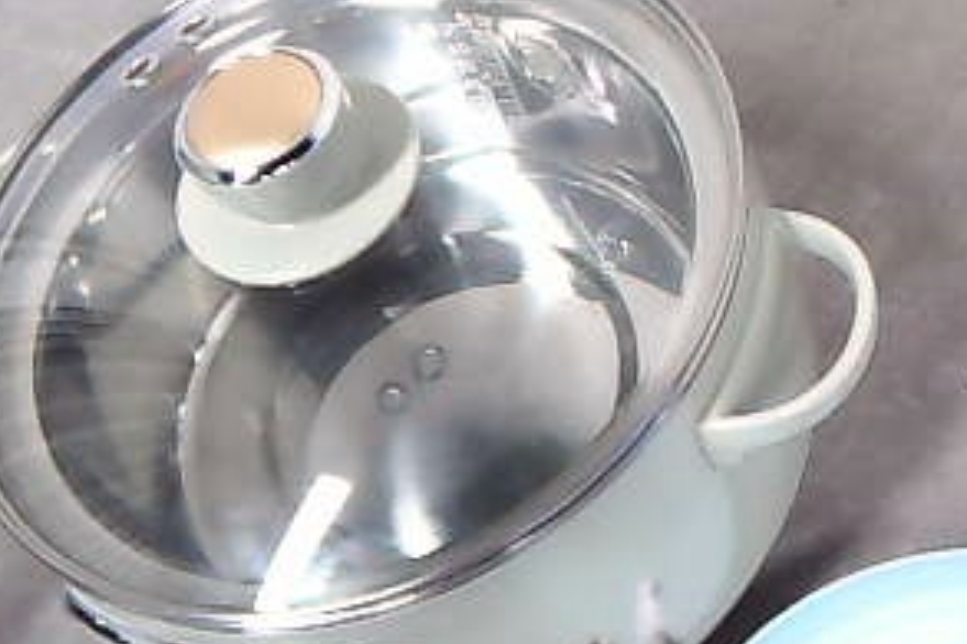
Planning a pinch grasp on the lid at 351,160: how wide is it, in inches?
Looks like 9.4 inches.
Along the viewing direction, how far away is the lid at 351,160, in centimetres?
Looks like 39.0 centimetres.
